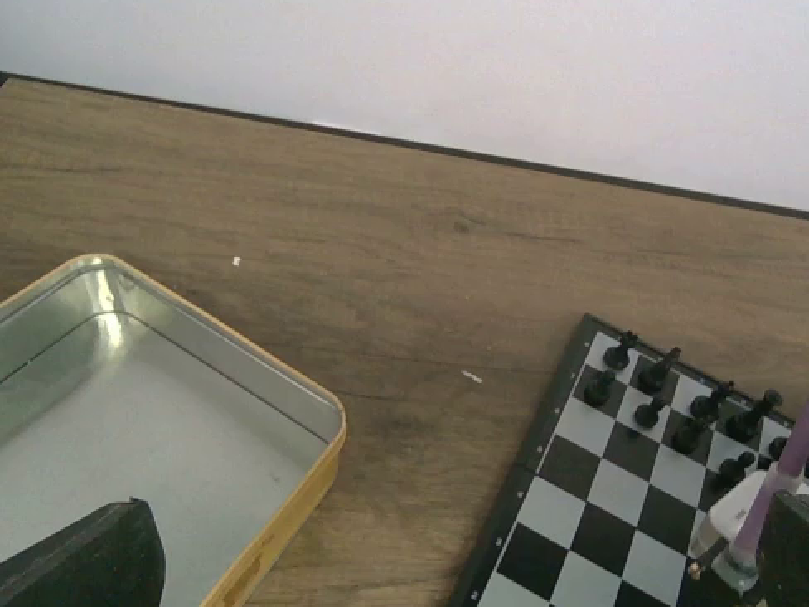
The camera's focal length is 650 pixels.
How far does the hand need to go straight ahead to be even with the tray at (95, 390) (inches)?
approximately 9.6 in
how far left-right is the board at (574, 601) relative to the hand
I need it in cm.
right: 6.0 cm
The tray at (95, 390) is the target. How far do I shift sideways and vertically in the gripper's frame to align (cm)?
left: 20.9 cm, down: 13.1 cm
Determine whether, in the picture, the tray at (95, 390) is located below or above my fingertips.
above
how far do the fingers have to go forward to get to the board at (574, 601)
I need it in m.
approximately 0.167 m
